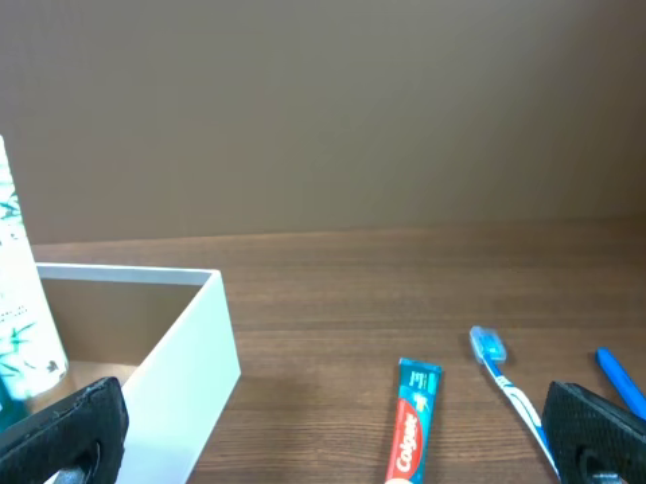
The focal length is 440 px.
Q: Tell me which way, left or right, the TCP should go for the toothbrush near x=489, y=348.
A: right
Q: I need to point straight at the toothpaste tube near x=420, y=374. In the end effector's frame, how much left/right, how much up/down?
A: right: 5.9 cm, down: 17.2 cm
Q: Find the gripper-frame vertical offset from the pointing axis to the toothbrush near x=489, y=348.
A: down: 16.7 cm
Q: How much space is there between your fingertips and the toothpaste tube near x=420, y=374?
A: 27.2 cm
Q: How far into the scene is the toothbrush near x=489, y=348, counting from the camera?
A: 37.1 cm
